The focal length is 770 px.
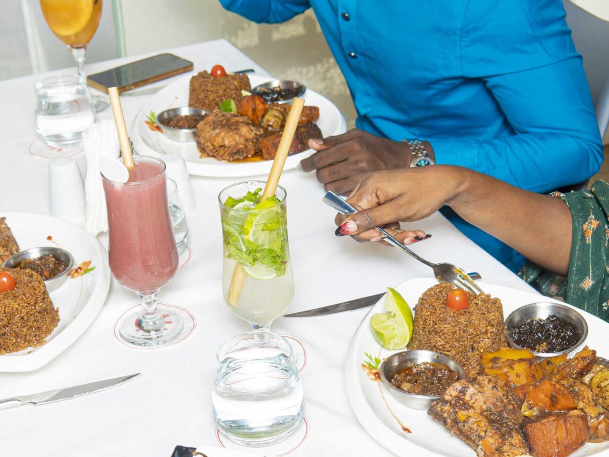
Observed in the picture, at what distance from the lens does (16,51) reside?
129 inches

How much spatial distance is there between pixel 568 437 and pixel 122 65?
69.0 inches

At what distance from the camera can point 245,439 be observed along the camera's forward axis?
97 cm

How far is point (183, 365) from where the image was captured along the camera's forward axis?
113cm

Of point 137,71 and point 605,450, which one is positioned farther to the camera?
point 137,71

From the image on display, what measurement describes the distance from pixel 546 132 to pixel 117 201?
1.11 m

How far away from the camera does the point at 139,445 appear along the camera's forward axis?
0.98m

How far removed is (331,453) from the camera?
0.97 m

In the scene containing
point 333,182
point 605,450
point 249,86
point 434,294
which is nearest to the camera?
point 605,450

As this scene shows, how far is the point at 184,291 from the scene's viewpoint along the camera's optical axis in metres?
1.31

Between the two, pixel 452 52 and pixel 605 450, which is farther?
pixel 452 52

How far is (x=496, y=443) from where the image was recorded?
0.92 m

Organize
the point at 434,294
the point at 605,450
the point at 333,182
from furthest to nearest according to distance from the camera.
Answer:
the point at 333,182, the point at 434,294, the point at 605,450

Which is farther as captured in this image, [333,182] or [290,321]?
[333,182]

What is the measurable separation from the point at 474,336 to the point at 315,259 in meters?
0.39

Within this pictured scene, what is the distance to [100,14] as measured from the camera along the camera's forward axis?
196cm

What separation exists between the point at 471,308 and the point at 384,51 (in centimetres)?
107

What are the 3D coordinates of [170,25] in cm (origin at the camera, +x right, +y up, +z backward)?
(-61, 92, -349)

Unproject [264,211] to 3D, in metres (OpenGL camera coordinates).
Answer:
(-0.05, 0.02, -1.04)

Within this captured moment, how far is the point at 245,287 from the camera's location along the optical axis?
42.6 inches

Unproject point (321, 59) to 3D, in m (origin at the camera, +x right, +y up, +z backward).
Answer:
(0.08, 0.84, -3.85)

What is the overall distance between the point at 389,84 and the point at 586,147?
21.1 inches

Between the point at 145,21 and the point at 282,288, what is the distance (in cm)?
262
